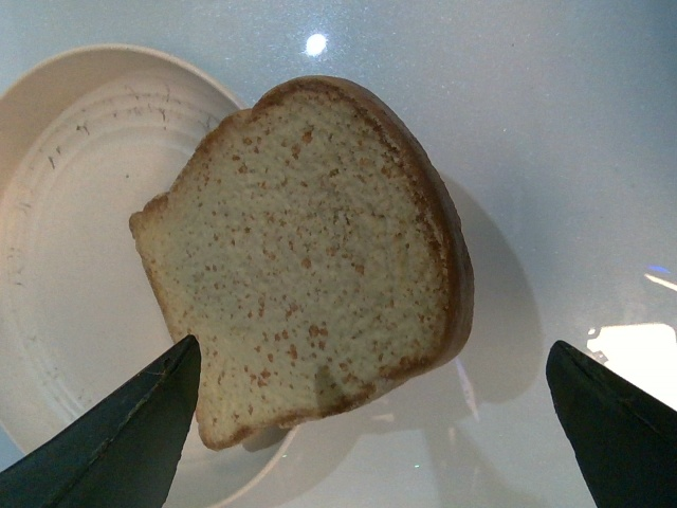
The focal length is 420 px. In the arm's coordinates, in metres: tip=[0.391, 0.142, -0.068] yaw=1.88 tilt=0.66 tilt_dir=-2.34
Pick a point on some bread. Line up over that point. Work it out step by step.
Bread: at (302, 248)
Going straight down, the gripper lands at: (391, 340)
Offset right in the image: about -0.030 m
Offset up in the image: about 0.027 m
Image right, in the arm's axes = (cos(yaw), sin(yaw)) = (cos(1.88), sin(1.88)) = (-0.304, 0.953)
Image up, in the arm's axes = (-sin(yaw), cos(yaw)) = (-0.953, -0.304)
Move = offset right * image right + offset up * image up = -0.030 * (-0.304, 0.953) + 0.027 * (-0.953, -0.304) = (-0.017, -0.037) m
Goal = tip + move = (0.391, 0.142) + (-0.017, -0.037) = (0.374, 0.105) m
Distance to move = sqrt((-0.017)^2 + (-0.037)^2) = 0.041 m
Lined up already (within 0.02 m)? 0.041 >= 0.02, so no
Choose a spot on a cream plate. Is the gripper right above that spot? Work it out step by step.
Cream plate: at (107, 121)
Going straight down, the gripper lands at: (391, 340)
Offset right in the image: about -0.158 m
Offset up in the image: about 0.096 m
Image right, in the arm's axes = (cos(yaw), sin(yaw)) = (cos(1.88), sin(1.88)) = (-0.304, 0.953)
Image up, in the arm's axes = (-sin(yaw), cos(yaw)) = (-0.953, -0.304)
Move = offset right * image right + offset up * image up = -0.158 * (-0.304, 0.953) + 0.096 * (-0.953, -0.304) = (-0.043, -0.180) m
Goal = tip + move = (0.391, 0.142) + (-0.043, -0.180) = (0.348, -0.038) m
Distance to move = sqrt((-0.043)^2 + (-0.180)^2) = 0.185 m
Lined up (within 0.02 m)? 0.185 >= 0.02, so no
